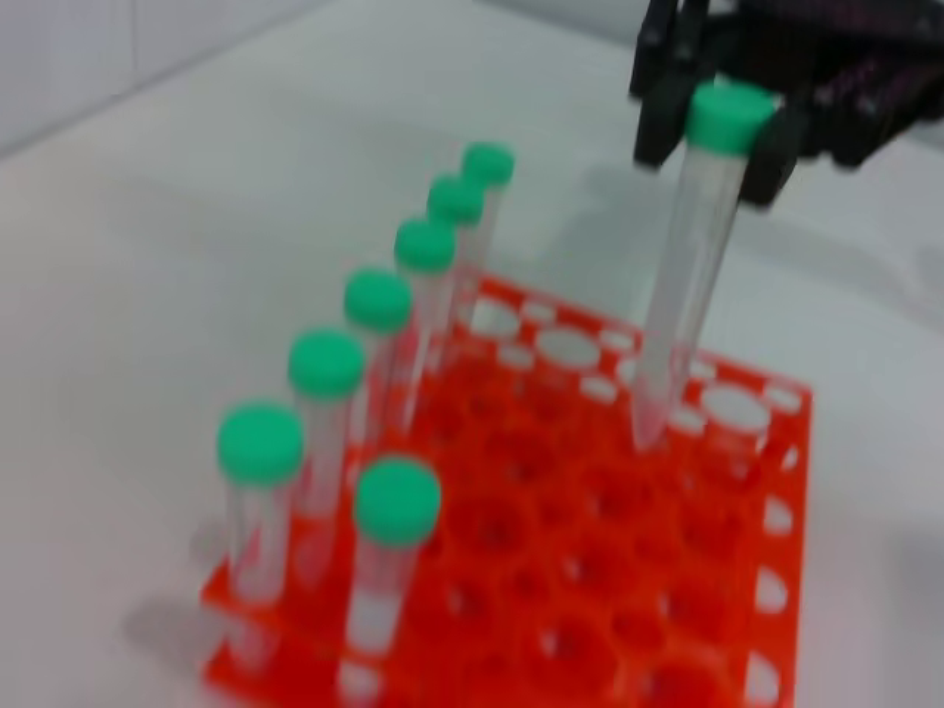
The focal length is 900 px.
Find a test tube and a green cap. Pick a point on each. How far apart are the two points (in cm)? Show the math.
Test tube: at (260, 441), depth ≈ 21.8 cm
Green cap: at (398, 500), depth ≈ 21.2 cm
Difference across the image ≈ 3.6 cm
Depth difference = 21.8 − 21.2 = 0.6 cm
Distance = √(difference across the image² + depth difference²) = √(3.6² + 0.6²) = 3.6 cm
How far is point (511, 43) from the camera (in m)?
0.793
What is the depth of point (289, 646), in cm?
29.8
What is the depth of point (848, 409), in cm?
47.6
